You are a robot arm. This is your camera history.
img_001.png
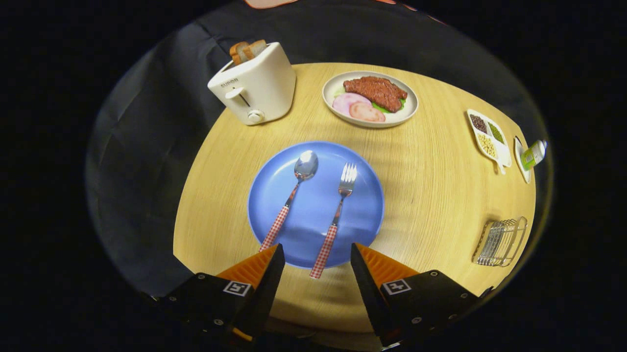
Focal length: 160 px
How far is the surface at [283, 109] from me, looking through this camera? About 295 millimeters from the camera.
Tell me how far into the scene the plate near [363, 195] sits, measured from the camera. The plate near [363, 195] sits about 230 millimeters away.
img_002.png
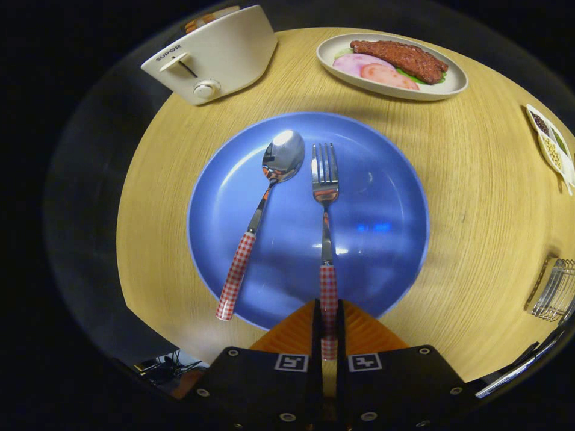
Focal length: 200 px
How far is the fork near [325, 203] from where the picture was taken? Estimated at 165 millimeters.
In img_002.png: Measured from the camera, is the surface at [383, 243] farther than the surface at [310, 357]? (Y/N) Y
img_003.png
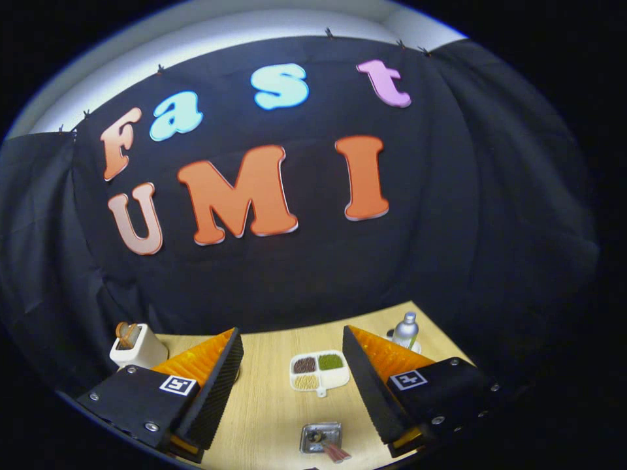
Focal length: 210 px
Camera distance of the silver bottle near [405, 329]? 388 millimeters or so.
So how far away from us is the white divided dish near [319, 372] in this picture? It's roughly 448 millimeters from the lens.
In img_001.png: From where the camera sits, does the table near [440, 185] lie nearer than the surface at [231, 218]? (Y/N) Y
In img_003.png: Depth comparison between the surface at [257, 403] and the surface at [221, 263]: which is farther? The surface at [221, 263].
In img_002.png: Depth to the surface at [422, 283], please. Its depth is about 141 millimeters.
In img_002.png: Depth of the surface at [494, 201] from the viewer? 120 millimeters, roughly.
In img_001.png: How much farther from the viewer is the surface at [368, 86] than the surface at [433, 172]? About 54 millimeters.
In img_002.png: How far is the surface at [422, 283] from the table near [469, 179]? That's roughly 133 millimeters.
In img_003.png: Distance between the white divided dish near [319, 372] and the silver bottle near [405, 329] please They're about 261 millimeters apart.
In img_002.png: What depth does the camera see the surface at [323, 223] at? Estimated at 165 millimeters.
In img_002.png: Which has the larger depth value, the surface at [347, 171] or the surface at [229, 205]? The surface at [229, 205] is the farther one.
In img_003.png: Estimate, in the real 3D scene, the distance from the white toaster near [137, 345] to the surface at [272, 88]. That's roughly 973 millimeters.
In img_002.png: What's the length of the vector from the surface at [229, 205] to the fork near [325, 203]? Around 94 millimeters, point to point.
